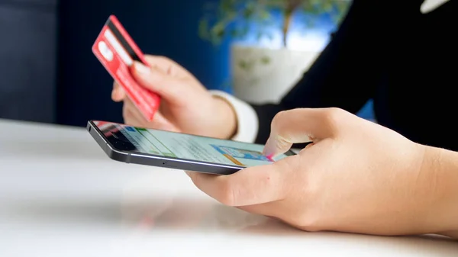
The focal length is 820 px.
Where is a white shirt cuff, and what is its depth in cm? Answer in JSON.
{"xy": [242, 117], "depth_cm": 69.8}
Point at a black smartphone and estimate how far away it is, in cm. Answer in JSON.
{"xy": [177, 149], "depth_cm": 46.0}
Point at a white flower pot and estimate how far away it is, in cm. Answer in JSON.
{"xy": [266, 72], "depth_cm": 134.8}
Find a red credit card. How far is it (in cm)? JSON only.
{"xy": [122, 62], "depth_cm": 62.2}
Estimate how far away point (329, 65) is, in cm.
77.2
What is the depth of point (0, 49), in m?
1.344
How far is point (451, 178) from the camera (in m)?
0.453
